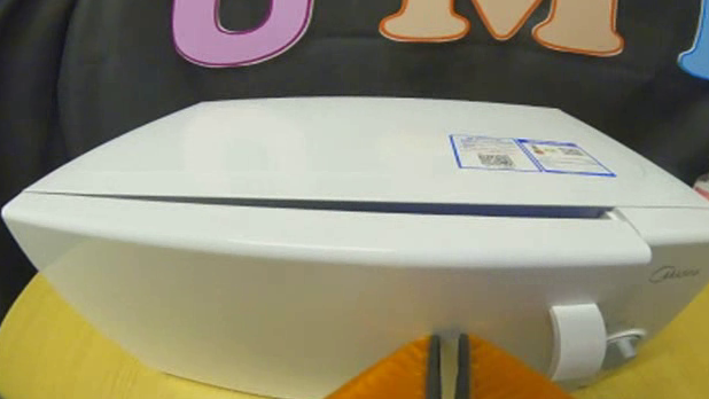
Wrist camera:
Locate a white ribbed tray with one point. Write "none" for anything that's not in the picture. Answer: none
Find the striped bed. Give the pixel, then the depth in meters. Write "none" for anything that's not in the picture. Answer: none
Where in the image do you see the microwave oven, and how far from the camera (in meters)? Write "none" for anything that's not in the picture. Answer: [359, 248], 0.115 metres
